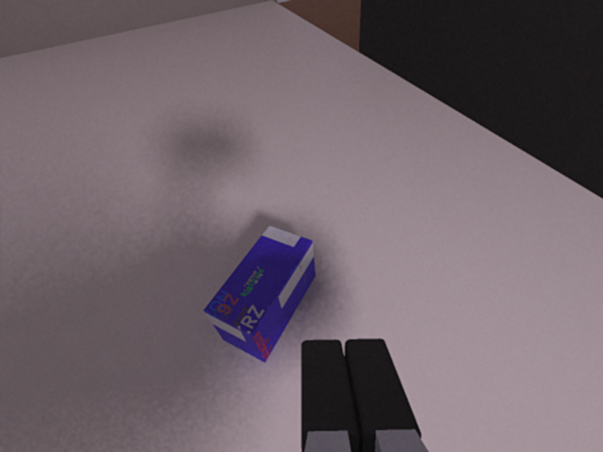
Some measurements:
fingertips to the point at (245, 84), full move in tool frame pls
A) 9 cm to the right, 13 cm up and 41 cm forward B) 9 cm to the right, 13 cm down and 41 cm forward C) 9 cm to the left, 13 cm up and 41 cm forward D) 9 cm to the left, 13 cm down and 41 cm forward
C)

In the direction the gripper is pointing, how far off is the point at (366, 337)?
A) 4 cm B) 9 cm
B)

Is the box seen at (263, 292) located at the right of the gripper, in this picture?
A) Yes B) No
B)

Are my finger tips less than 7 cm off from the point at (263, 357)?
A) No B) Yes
A)

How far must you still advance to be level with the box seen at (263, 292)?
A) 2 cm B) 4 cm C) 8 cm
C)

